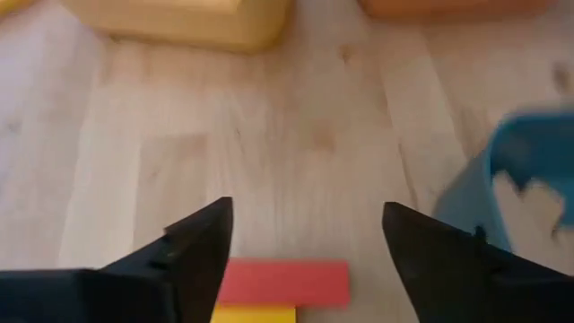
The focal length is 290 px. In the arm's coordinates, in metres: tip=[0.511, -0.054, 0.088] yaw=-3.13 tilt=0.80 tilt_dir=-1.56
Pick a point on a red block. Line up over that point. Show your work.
Red block: pixel (285, 283)
Spot straight below the gripper: (305, 252)
Error right in the picture ~ -0.012 m
Error up in the picture ~ -0.019 m
Picture right, in the arm's axes = (cos(yaw), sin(yaw)) = (cos(-3.13), sin(-3.13)) = (-1.000, -0.012)
Picture up, in the arm's axes = (-sin(yaw), cos(yaw)) = (0.012, -1.000)
Move = error right * picture right + error up * picture up = -0.012 * (-1.000, -0.012) + (-0.019) * (0.012, -1.000) = (0.012, 0.019) m
Target = tip + move = (0.511, -0.054) + (0.012, 0.019) = (0.523, -0.035) m
Distance to move = sqrt(0.012**2 + 0.019**2) = 0.022 m
Already lined up (within 0.02 m)? 0.022 >= 0.02, so no
